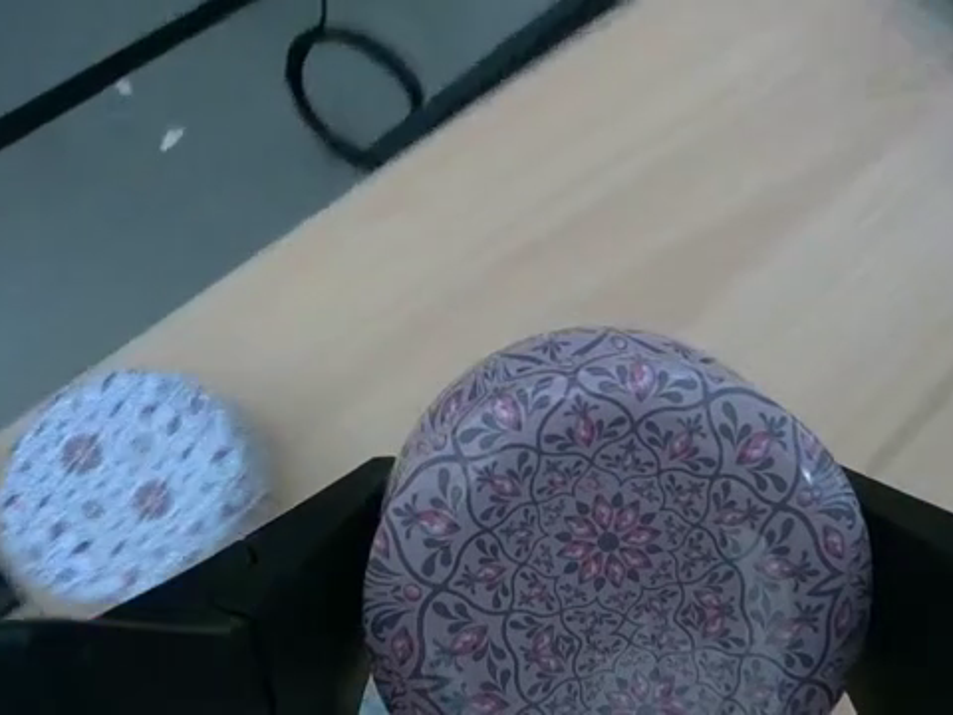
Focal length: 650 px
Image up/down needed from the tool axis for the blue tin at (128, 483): down
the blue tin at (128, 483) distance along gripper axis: 4.6 cm
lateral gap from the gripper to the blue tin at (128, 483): 11.1 cm to the left
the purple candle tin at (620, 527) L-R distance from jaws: 0.1 cm to the right
